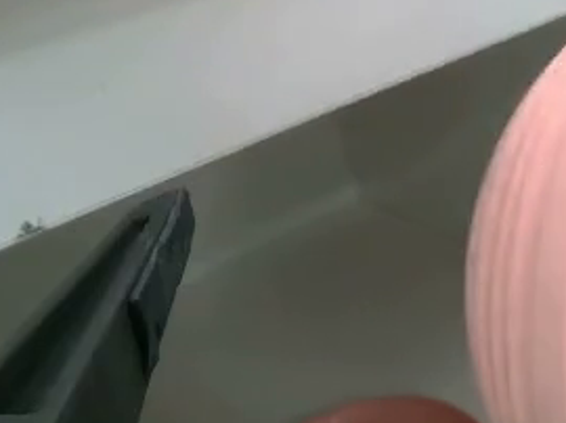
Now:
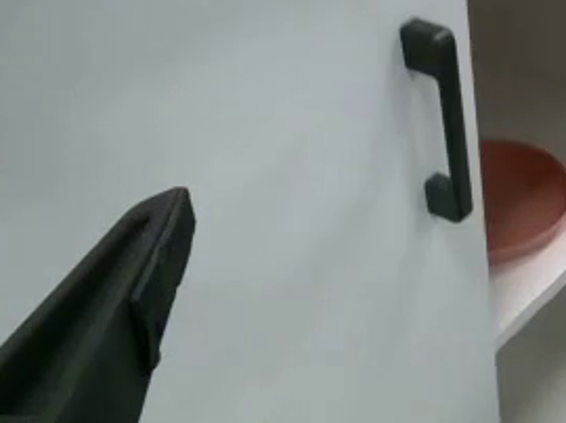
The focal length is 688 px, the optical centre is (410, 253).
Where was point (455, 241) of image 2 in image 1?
out of view
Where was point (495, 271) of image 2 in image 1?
out of view
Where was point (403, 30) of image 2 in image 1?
out of view
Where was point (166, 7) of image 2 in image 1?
out of view
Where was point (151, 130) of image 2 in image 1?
out of view
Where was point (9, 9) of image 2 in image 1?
out of view
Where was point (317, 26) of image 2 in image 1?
out of view
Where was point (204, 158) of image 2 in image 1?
out of view
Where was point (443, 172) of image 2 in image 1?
out of view
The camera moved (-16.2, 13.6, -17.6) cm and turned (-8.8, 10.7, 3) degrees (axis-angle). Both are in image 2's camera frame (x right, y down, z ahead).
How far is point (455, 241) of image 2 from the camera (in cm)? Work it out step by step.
Same point in image 1: out of view, so can't triangulate
Estimated depth ≈ 39.0 cm
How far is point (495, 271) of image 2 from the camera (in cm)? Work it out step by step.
Same point in image 1: out of view, so can't triangulate
Estimated depth ≈ 56.0 cm
